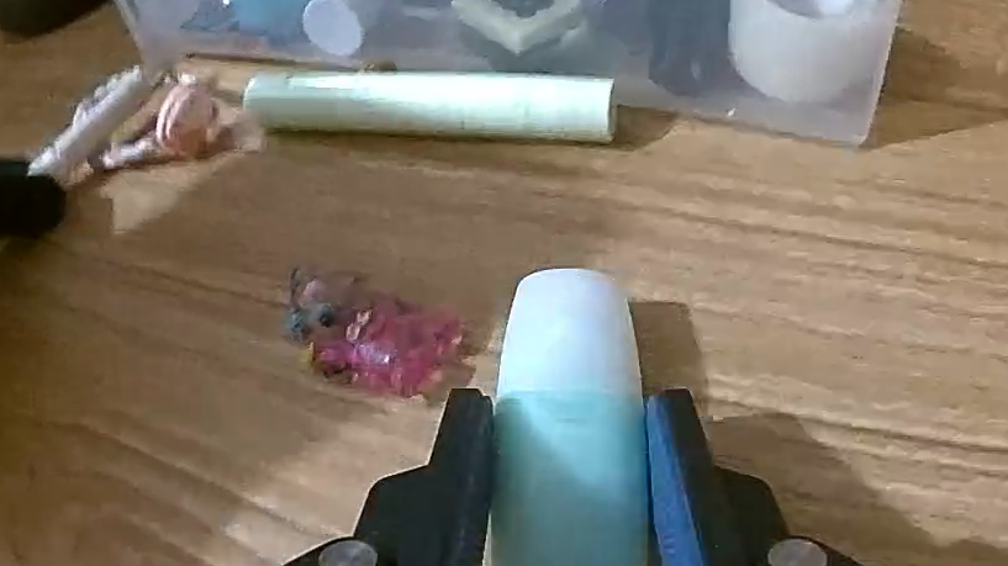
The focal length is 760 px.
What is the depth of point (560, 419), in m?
0.115
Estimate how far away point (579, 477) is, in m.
0.109
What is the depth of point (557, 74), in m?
0.201
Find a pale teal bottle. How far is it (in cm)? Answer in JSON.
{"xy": [571, 497], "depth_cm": 10.8}
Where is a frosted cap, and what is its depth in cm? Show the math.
Location: (571, 342)
Endpoints: (506, 332), (633, 332)
Size in the image = 633 − 506 = 127 px
True size ≈ 2.2 cm
Depth = focal length × true size ÷ size in the image = 760 × 2.2 ÷ 127 = 13.2 cm
